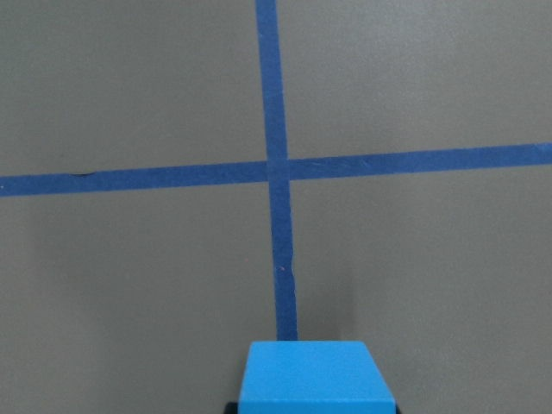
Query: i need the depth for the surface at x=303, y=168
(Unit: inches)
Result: 7.5 inches
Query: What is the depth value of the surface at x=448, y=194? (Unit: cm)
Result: 18.8 centimeters
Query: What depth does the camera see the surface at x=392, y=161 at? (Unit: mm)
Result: 189 millimeters
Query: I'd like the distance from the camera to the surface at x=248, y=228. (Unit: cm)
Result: 19.2 centimeters
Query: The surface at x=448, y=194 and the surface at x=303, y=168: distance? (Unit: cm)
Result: 7.0 centimeters
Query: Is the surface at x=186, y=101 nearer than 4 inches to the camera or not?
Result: no
